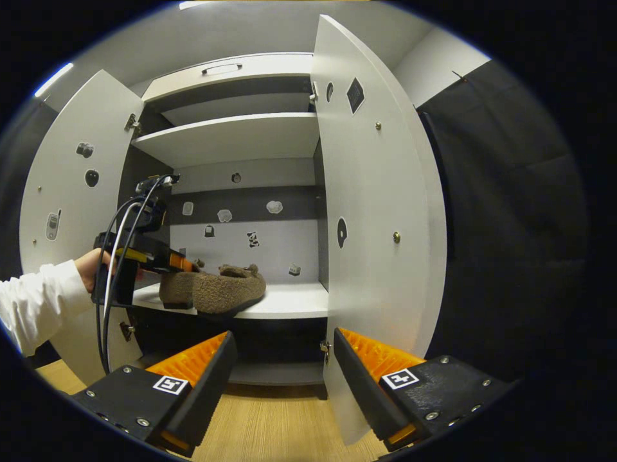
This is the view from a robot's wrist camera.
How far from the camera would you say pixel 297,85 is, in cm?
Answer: Depth: 42cm.
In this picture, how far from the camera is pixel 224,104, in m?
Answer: I'd estimate 0.47m.
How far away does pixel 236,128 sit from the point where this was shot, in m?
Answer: Its depth is about 0.41m.
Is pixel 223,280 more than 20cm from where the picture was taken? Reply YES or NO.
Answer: YES
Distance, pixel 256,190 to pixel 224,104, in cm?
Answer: Around 34cm, point to point.
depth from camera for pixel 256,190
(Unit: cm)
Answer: Maybe 63cm.
